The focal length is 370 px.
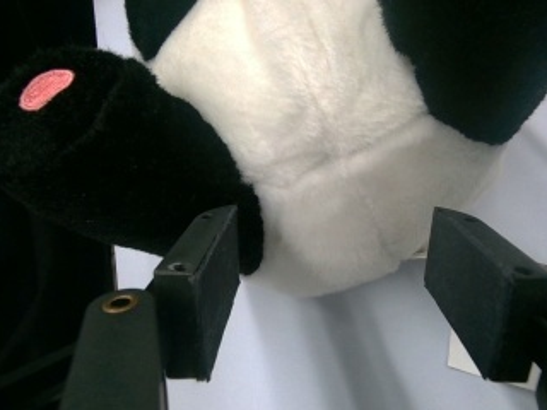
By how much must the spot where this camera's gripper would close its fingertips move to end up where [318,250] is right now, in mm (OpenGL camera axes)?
(-1, -8, -11)

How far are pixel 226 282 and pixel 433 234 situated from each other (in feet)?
0.18

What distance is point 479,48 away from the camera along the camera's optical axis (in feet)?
0.26

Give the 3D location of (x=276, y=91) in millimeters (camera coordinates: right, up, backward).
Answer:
(1, 31, -100)

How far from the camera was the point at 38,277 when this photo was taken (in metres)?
0.29

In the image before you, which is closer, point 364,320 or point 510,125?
point 510,125

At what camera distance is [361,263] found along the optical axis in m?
0.13

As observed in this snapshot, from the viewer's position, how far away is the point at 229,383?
159 millimetres

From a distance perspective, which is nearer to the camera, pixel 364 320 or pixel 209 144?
pixel 209 144

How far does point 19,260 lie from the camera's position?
0.29 meters

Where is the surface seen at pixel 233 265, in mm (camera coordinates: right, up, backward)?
(-10, -15, -92)

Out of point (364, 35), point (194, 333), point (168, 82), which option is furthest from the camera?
point (168, 82)

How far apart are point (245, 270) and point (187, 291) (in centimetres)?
6.0

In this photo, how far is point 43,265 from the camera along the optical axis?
0.30 metres

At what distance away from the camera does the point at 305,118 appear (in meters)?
0.10

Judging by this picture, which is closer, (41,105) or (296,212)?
(41,105)

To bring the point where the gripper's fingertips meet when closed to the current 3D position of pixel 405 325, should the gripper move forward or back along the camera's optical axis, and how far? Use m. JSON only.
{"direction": "forward", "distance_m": 0.037}

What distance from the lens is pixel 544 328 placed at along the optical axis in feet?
0.21

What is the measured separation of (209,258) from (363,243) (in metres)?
0.06

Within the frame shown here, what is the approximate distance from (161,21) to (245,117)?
54mm

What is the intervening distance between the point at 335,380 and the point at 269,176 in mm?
91

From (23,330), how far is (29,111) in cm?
24.8

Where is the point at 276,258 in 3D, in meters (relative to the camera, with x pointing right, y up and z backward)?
(0.001, -0.018, -0.126)

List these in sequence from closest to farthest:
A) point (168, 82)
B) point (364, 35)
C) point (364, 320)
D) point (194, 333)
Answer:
point (194, 333)
point (364, 35)
point (168, 82)
point (364, 320)

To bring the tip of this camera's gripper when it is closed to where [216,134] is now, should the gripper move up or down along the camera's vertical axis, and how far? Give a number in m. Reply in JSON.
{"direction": "up", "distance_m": 0.027}

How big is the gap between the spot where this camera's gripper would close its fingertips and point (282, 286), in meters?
0.04

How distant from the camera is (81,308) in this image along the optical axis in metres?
0.30
